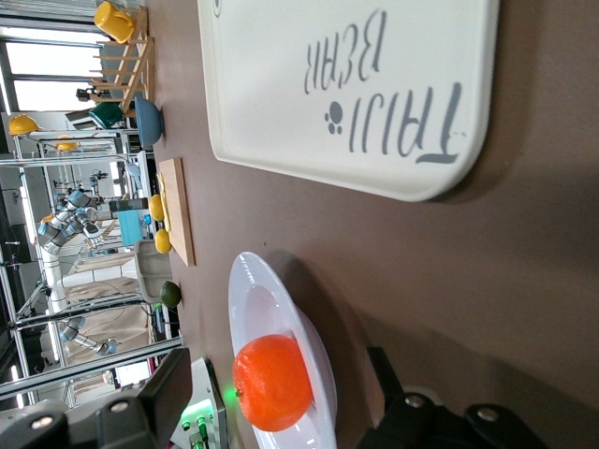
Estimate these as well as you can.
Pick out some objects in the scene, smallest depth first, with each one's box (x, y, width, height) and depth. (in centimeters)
1. white tray: [198, 0, 301, 201]; 17.1 cm
2. orange fruit: [233, 335, 81, 96]; 26.5 cm
3. white bowl: [228, 253, 109, 196]; 34.7 cm
4. wooden cutting board: [159, 158, 37, 109]; 84.1 cm
5. yellow mug: [95, 1, 41, 43]; 90.7 cm
6. blue bowl: [135, 97, 29, 51]; 94.1 cm
7. wooden dish rack: [89, 7, 65, 109]; 97.3 cm
8. green cup: [89, 102, 35, 27]; 105.2 cm
9. yellow lemon: [149, 195, 16, 27]; 112.9 cm
10. yellow lemon: [155, 229, 17, 24]; 115.2 cm
11. green avocado: [160, 281, 22, 27]; 116.9 cm

